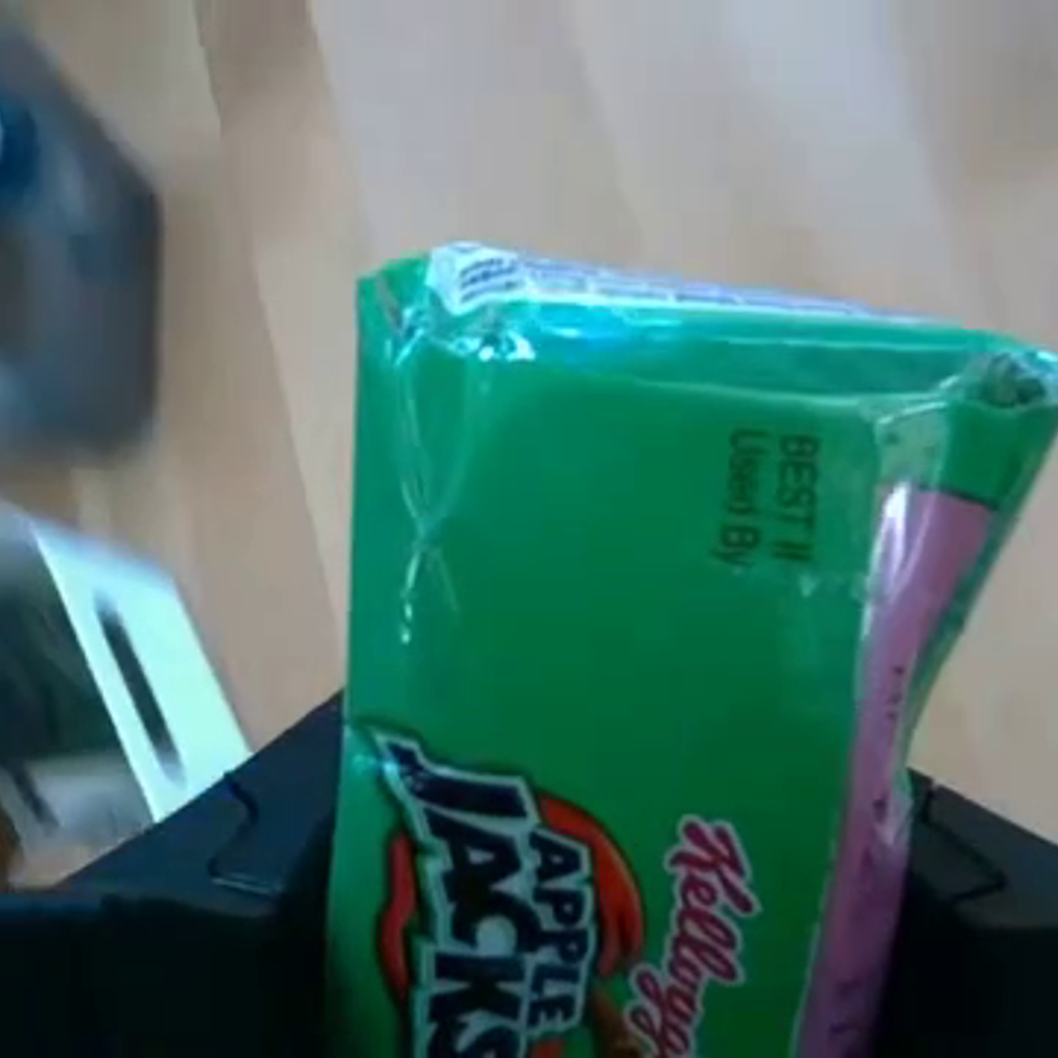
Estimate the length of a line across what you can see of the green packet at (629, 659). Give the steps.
Actual size ~ 3.6 cm
Edges: (350, 646), (935, 675)
Size in the image = sqrt((935 - 350)**2 + (675 - 646)**2) = 586 px
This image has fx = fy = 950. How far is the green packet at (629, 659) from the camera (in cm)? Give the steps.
Depth = focal length * actual size / size in the image = 950 * 3.6 / 586 = 5.8 cm
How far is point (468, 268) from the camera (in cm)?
5.9
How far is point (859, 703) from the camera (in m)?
0.056
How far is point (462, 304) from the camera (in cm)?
5.7
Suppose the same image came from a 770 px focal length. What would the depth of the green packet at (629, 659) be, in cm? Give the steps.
Depth = focal length * actual size / size in the image = 770 * 3.6 / 586 = 4.7 cm
